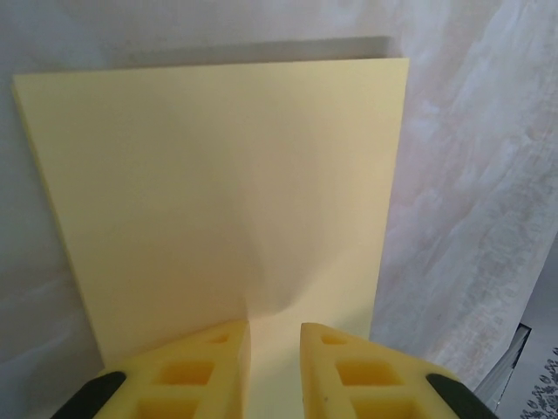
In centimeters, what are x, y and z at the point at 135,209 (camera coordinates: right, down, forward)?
(-2.7, -0.1, 6.8)

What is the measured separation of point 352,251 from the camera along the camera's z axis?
4.85 inches

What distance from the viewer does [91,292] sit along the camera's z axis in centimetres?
6.9

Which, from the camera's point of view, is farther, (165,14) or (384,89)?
(384,89)

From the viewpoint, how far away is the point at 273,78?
7.7 centimetres

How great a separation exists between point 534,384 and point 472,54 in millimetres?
654

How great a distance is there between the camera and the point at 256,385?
0.370 ft

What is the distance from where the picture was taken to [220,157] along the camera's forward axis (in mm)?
76

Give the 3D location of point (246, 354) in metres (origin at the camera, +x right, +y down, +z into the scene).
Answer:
(-0.007, 0.035, 0.084)

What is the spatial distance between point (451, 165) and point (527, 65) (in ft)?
0.236

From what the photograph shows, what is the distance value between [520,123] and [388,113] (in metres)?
0.137

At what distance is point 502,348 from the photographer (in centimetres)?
44.0

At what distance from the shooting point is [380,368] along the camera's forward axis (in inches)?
2.76

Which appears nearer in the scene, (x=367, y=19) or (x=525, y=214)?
(x=367, y=19)

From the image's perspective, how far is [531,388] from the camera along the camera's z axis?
567mm

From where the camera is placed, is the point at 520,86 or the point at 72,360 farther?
the point at 520,86

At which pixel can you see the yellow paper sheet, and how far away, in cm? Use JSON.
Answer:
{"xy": [218, 192], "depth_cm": 7.8}
